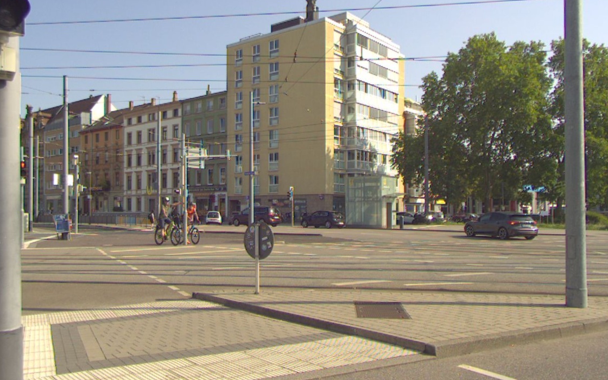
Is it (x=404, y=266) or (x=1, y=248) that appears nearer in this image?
(x=1, y=248)

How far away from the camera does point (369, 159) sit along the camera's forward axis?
6842 cm

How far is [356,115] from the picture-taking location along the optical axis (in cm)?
6609

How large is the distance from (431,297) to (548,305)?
149 cm

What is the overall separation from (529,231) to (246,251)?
2379cm

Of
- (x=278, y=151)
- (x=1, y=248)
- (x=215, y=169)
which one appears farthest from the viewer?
(x=215, y=169)

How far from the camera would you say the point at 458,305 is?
24.6 ft

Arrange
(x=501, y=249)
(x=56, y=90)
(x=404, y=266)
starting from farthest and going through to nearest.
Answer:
(x=56, y=90) → (x=501, y=249) → (x=404, y=266)

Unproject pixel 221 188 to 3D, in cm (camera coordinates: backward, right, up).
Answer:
(-7138, -1124, 21)

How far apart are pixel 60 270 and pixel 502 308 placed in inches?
354

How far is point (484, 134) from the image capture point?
63748 mm

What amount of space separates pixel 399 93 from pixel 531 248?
60.8 m

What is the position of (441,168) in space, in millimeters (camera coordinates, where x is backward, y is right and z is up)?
(-65479, 15942, 2465)

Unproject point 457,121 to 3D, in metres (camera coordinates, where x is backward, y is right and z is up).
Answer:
(-60.96, 16.55, 7.08)

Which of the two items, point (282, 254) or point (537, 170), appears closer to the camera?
point (282, 254)

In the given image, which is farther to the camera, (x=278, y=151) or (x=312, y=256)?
(x=278, y=151)

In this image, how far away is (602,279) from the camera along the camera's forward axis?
11.4 m

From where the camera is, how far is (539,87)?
59958 millimetres

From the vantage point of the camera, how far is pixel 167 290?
9280mm

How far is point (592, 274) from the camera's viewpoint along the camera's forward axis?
12167 millimetres

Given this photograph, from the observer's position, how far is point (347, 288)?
8691 mm

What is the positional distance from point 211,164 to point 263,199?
10.4 meters

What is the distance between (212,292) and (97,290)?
7.44 feet
